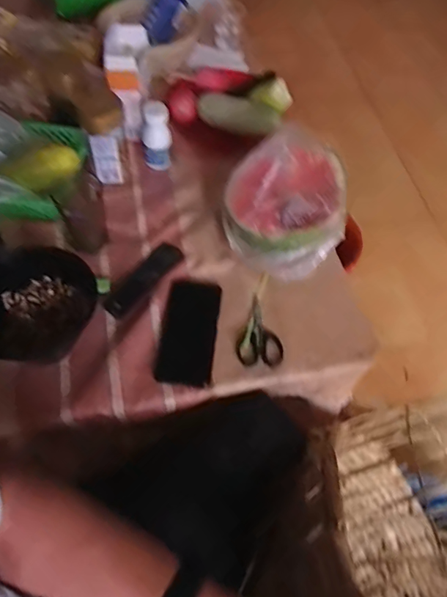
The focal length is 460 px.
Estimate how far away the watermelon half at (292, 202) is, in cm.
68.6
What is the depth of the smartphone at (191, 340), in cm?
66.5
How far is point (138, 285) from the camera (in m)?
0.701
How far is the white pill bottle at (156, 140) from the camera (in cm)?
80.9
